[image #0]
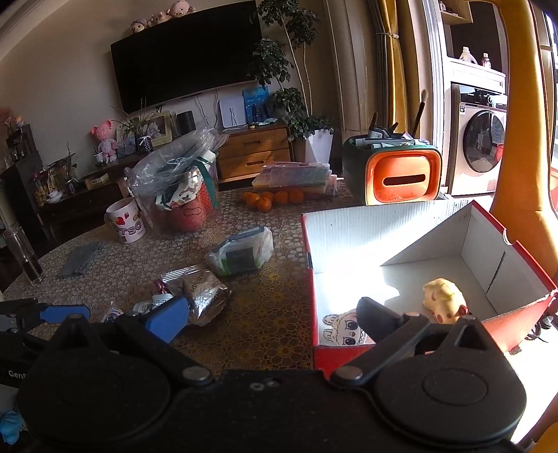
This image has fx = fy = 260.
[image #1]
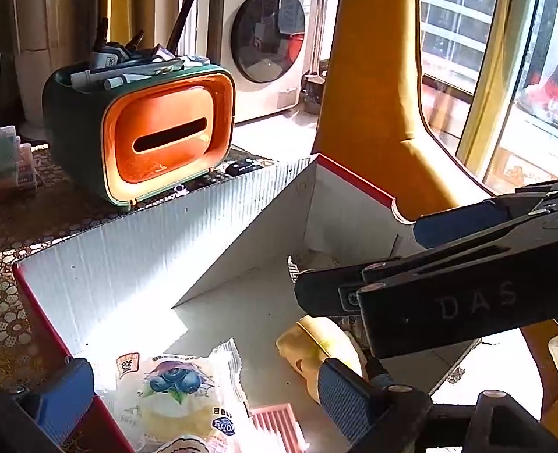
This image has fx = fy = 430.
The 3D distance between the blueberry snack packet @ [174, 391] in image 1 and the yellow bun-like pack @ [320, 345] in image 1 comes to 10.6 centimeters.
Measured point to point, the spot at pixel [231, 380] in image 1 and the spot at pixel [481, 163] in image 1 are 98.8 centimeters apart.
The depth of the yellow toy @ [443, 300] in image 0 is 25.2 centimeters.
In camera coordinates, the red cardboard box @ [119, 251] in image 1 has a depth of 28.8 centimeters.
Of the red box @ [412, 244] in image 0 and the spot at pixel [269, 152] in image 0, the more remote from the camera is the spot at pixel [269, 152] in image 0.
